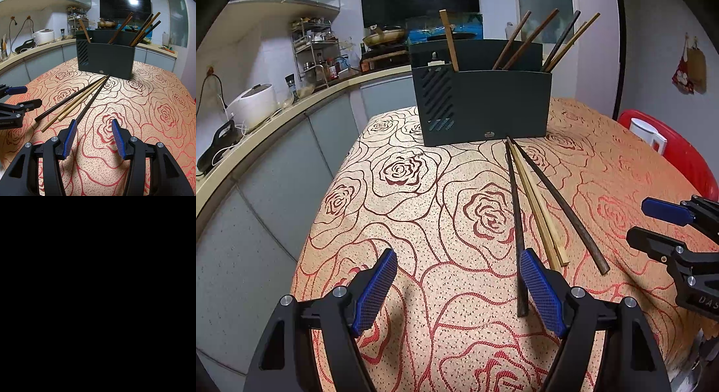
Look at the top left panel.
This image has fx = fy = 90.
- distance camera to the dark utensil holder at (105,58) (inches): 11.5
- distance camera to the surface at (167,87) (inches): 11.0
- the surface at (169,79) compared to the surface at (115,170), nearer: surface at (115,170)
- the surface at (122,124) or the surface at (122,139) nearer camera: surface at (122,139)
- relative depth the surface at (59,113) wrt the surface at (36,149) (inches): 4.4
